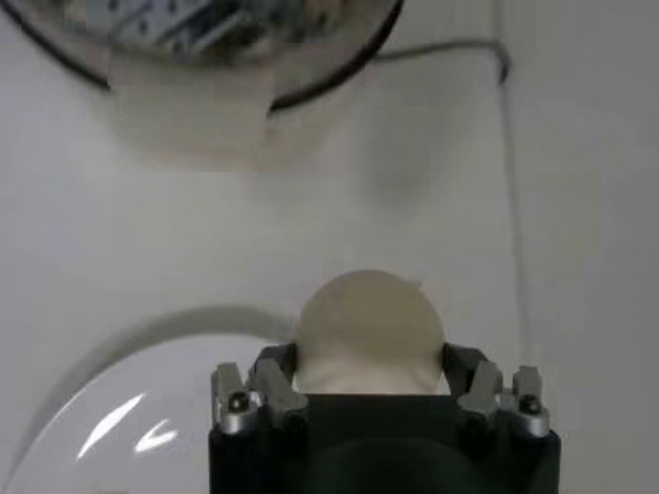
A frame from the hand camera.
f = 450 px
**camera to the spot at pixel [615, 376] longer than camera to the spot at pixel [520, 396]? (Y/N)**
Y.

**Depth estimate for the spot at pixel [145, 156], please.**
43.2 cm.

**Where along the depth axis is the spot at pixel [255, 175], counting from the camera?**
44.9 cm.

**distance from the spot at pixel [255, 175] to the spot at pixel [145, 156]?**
10.4 cm.

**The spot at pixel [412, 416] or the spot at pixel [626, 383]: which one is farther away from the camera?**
The spot at pixel [626, 383].

